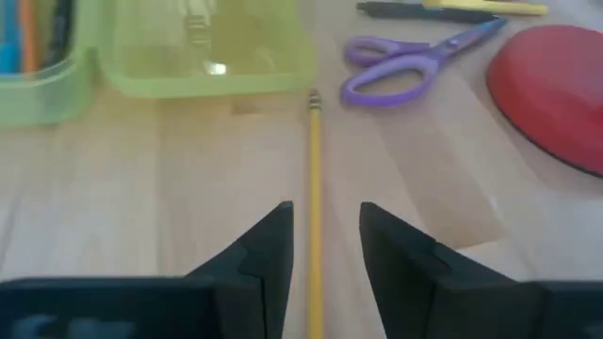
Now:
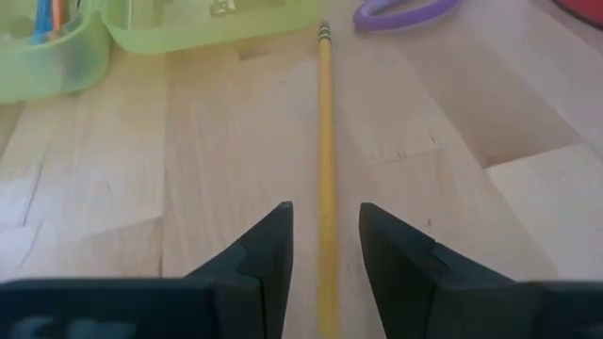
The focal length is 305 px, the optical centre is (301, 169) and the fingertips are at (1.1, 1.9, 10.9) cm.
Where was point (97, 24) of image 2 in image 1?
[90, 65]
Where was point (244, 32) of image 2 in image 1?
[239, 88]
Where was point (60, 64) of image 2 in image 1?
[44, 100]
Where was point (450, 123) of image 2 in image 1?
[414, 206]
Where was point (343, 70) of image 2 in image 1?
[329, 142]
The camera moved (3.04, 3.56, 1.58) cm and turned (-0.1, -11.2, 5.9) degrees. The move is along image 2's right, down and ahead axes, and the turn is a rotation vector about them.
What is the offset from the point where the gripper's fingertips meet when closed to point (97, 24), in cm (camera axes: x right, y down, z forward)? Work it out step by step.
Same point in image 1: (90, 65)
Lens distortion: small
Corrected for the turn = (90, 65) rotated by (0.1, 11.2, -5.9) degrees = (160, 93)
Disparity in y = 93 - 24 = 69 px
Pixels from centre = 93 - 169 = -76 px
Depth = (focal length * move down - pixels from centre * move ahead) / disparity = (305 * 3.56 - (-76) * 1.58) / 69 = (1085.8 - (-120.08)) / 69 = 1205.88 / 69 = 17.5 cm
Right of the camera ≈ -11.8 cm
Down from the camera ≈ -8.5 cm
Offset = (right, down, depth) - fingertips = (-11.8, -8.5, 17.5) - (1.1, 1.9, 10.9) = (-12.9, -10.4, 6.6) cm
Between the fingers? no
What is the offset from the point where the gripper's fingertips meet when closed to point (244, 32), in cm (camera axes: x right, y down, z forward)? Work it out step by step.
Same point in image 1: (239, 88)
Lens distortion: small
Corrected for the turn = (239, 88) rotated by (0.1, 11.2, -5.9) degrees = (292, 93)
Disparity in y = 93 - 32 = 61 px
Pixels from centre = 93 - 169 = -76 px
Depth = (focal length * move down - pixels from centre * move ahead) / disparity = (305 * 3.56 - (-76) * 1.58) / 61 = (1085.8 - (-120.08)) / 61 = 1205.88 / 61 = 19.8 cm
Right of the camera = (x - centre x) * depth / focal length = (244 - 301) * 19.8 / 305 = -3.7 cm
Down from the camera = (y - centre y) * depth / focal length = (32 - 169) * 19.8 / 305 = -8.9 cm
Offset = (right, down, depth) - fingertips = (-3.7, -8.9, 19.8) - (1.1, 1.9, 10.9) = (-4.8, -10.8, 8.9) cm
Between the fingers? no
